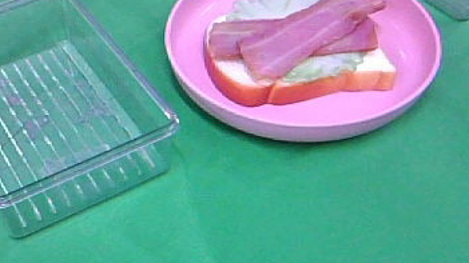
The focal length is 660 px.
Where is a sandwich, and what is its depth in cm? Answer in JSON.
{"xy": [291, 44], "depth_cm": 50.7}
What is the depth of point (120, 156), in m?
0.43
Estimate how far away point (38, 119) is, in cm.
50.6
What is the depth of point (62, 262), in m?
0.42
